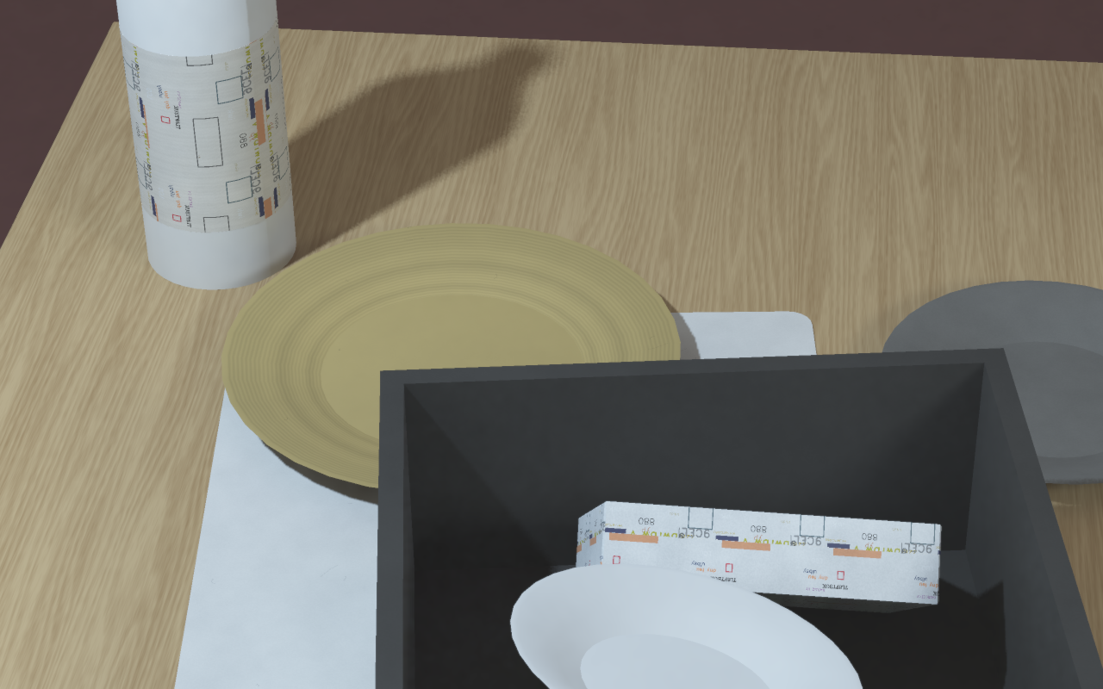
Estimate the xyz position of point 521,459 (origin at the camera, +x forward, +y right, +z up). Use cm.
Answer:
(128.8, -1.4, -5.6)

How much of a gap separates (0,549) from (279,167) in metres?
0.295

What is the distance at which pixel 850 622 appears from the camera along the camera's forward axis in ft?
4.236

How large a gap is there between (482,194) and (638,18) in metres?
2.027

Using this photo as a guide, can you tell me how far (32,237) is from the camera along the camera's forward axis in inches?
62.40

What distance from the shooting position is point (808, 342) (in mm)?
1486

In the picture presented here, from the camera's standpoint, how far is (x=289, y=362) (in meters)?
1.461

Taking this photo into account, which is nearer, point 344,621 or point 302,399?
point 344,621

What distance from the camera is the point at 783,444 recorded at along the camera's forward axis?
1289 millimetres

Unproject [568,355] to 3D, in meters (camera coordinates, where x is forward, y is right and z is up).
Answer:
(1.472, 0.009, -0.006)

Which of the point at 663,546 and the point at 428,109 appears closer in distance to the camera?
the point at 663,546

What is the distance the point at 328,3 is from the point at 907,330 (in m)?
2.291

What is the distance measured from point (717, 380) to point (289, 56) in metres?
0.592

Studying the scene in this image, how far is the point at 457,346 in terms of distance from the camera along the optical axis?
1.480 meters

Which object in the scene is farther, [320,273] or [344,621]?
[320,273]

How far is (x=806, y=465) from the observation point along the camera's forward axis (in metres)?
1.298

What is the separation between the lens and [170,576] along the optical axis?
1.331 metres

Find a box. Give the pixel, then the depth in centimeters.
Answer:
(775,553), 120.0 centimeters
